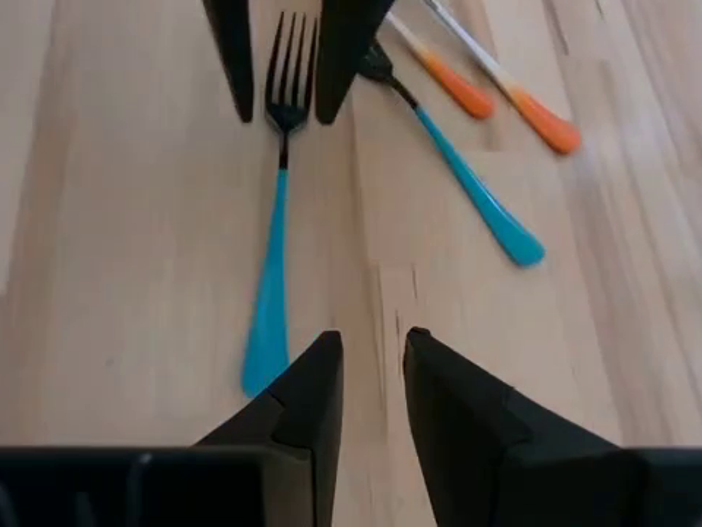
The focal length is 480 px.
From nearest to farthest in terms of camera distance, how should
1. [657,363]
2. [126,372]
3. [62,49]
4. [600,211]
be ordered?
1. [126,372]
2. [62,49]
3. [657,363]
4. [600,211]

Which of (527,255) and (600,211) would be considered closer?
(527,255)

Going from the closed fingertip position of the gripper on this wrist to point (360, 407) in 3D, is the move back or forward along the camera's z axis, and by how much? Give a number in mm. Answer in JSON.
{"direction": "forward", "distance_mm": 77}

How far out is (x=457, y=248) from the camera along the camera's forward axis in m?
0.225

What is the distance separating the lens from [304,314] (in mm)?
193

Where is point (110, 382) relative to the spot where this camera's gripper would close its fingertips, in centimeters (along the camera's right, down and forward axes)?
(-9.2, 2.3, 5.4)

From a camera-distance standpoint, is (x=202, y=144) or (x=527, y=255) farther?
(x=527, y=255)

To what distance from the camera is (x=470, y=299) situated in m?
0.217

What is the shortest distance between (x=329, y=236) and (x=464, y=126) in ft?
0.337

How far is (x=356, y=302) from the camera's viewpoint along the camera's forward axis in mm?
201

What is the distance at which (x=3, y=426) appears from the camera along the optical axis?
0.150m

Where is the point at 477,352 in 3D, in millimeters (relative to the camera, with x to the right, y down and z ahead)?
(55, 39, 209)

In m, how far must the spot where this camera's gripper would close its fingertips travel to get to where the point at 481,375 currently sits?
0.031

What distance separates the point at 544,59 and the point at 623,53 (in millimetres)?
67

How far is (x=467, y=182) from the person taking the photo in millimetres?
238

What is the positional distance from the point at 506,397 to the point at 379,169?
0.553 feet

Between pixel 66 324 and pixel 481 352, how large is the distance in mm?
166

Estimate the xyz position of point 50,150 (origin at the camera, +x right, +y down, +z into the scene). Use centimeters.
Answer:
(-12.2, -4.6, 18.7)

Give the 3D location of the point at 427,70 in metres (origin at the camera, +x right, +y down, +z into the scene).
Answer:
(0.041, -0.104, 0.260)

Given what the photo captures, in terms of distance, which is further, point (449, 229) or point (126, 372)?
point (449, 229)

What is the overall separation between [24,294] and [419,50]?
0.221 meters

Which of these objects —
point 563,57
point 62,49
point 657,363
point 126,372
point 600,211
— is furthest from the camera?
point 563,57

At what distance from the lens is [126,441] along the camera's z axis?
0.521 feet

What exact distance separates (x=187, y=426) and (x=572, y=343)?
17.3 cm

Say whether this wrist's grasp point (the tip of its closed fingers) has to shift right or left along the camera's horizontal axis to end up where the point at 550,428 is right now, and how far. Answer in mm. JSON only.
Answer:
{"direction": "right", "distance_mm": 21}

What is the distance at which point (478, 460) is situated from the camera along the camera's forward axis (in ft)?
0.231

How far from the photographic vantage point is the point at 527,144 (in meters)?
0.262
